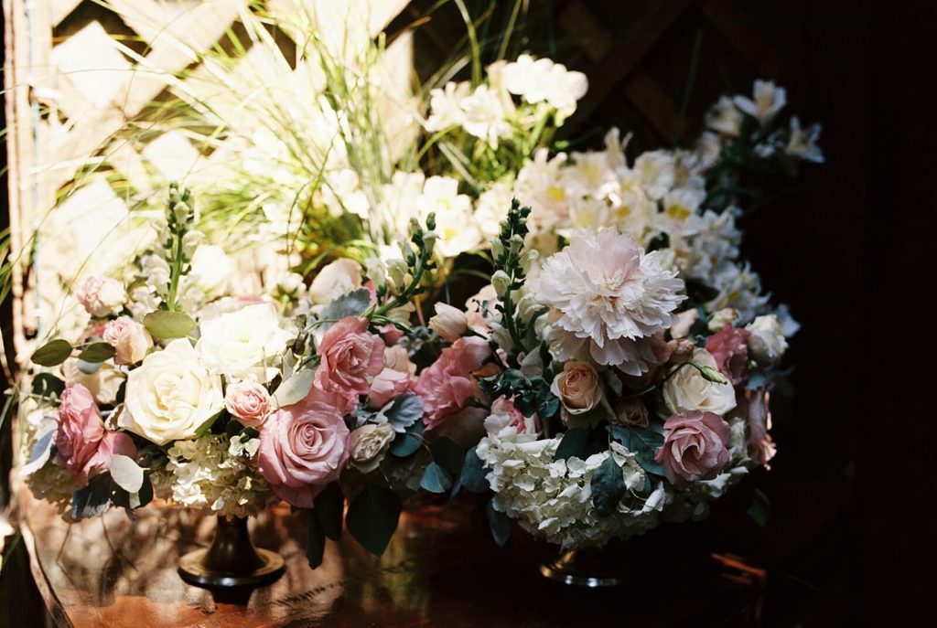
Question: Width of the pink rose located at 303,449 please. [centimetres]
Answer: Around 6.7 cm across.

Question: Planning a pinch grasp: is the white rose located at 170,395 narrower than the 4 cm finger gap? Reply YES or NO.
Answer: NO.

